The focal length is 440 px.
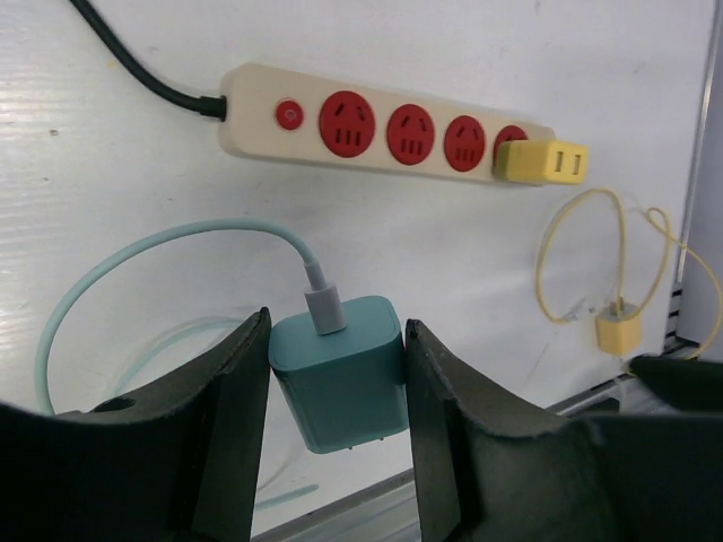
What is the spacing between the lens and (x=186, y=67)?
0.234 metres

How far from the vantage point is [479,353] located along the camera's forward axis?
392 millimetres

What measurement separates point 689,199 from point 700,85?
133mm

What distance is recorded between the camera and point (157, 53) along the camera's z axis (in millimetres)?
226

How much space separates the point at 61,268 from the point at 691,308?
2.333ft

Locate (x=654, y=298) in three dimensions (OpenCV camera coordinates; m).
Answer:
(0.352, 0.030, 0.523)

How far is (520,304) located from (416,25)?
0.816 feet

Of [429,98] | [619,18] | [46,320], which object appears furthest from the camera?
[619,18]

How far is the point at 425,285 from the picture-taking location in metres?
0.345

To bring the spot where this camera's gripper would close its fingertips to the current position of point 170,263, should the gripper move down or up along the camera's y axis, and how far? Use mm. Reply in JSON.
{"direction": "up", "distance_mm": 23}

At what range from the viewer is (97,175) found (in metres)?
0.225

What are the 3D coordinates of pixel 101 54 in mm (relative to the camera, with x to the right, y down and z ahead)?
(-127, -108, 215)

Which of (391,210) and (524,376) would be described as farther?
(524,376)

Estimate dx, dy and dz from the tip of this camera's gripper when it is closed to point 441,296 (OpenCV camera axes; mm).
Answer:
(71, 0, 206)

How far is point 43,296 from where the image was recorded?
22.4 centimetres

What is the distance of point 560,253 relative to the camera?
0.417m

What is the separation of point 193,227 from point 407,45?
0.184 meters

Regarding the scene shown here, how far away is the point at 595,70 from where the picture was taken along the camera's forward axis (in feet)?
1.277

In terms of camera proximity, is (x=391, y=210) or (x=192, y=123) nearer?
(x=192, y=123)

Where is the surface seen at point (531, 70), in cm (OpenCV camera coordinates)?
(13.8, -16.3, 35.2)

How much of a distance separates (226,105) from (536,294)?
31.5 cm

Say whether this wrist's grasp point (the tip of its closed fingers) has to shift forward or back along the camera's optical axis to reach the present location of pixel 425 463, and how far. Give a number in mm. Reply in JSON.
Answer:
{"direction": "back", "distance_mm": 53}

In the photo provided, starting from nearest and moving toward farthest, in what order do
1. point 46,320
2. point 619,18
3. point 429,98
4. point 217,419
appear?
point 217,419 → point 46,320 → point 429,98 → point 619,18

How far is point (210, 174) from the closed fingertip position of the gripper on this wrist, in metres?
0.149

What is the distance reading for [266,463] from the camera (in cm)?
31.0

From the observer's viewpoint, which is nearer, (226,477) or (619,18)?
(226,477)

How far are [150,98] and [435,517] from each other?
236 millimetres
